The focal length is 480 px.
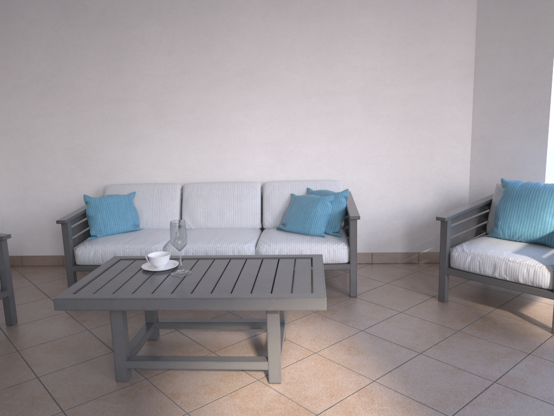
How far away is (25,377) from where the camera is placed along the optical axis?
2448 millimetres

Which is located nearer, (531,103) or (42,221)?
(531,103)

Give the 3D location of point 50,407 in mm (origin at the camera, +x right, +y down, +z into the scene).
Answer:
(-1032, 907, 2182)

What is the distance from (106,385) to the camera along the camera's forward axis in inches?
92.7

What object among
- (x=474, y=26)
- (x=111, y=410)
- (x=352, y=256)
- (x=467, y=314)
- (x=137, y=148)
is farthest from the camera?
(x=137, y=148)

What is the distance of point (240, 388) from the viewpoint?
2292 mm

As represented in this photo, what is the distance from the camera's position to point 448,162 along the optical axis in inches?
158

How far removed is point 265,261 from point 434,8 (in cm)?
253

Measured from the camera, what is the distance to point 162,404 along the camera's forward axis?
218cm

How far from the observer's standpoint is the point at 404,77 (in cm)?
391

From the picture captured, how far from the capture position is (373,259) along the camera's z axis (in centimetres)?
420

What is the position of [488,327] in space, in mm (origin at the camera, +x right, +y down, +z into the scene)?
(1270, 715, 2877)

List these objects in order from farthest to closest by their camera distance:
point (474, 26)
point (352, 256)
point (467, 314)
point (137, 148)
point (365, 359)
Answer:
point (137, 148) > point (474, 26) > point (352, 256) > point (467, 314) > point (365, 359)

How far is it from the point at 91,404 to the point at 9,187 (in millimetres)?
2842

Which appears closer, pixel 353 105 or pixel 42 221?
pixel 353 105

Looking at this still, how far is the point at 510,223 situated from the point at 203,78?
8.57 feet

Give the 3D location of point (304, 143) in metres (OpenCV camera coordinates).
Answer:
(0.24, -0.54, 4.06)

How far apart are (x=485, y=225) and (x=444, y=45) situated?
147cm

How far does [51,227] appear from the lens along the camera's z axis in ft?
14.3

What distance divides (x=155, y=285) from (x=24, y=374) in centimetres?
85

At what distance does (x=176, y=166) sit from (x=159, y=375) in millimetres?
2131

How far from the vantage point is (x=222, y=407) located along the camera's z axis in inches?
84.4

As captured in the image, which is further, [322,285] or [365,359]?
[365,359]
